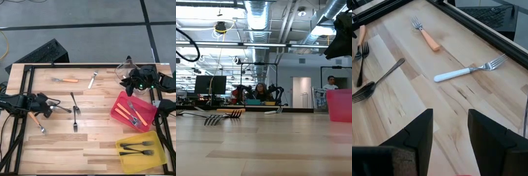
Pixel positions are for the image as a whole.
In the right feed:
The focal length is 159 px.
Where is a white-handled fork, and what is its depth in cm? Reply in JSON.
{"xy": [465, 73], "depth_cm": 37.0}
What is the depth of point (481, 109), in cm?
31.7
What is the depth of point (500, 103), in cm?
31.5
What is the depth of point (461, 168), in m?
0.26
